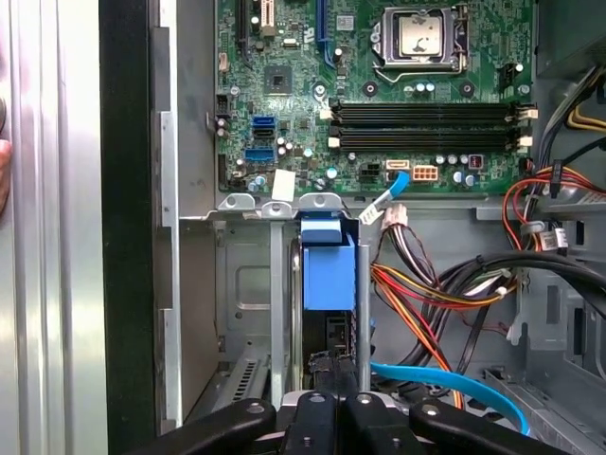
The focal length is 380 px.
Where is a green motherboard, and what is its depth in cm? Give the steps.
Position in the image: (344, 94)
Edges: (217, 97), (531, 97)
Apparent size = 531 - 217 = 314 px
True size ≈ 24.3 cm
Depth = focal length * true size / apparent size = 380 * 24.3 / 314 = 29.4 cm
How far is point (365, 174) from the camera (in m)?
0.285
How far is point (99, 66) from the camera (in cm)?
13.7
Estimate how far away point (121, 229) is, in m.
0.139
